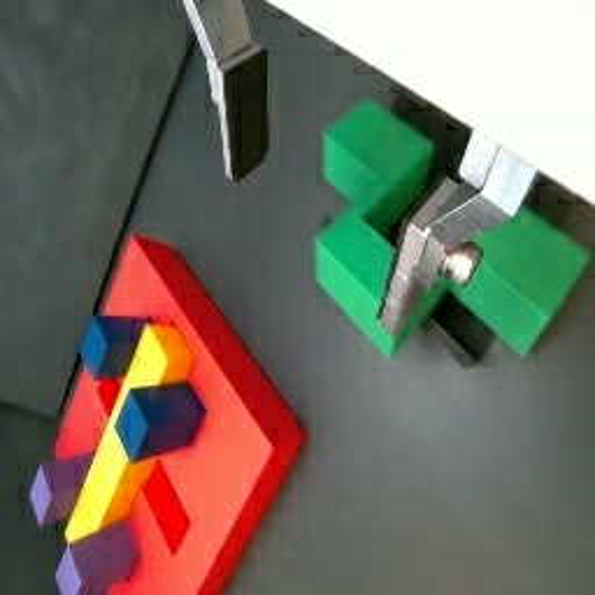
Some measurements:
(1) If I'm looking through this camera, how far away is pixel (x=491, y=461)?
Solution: Pixel (x=491, y=461) sits about 24.0 cm away.
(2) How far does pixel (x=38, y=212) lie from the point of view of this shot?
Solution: I'd say 44.7 cm.
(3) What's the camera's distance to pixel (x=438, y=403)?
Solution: The depth is 26.0 cm.
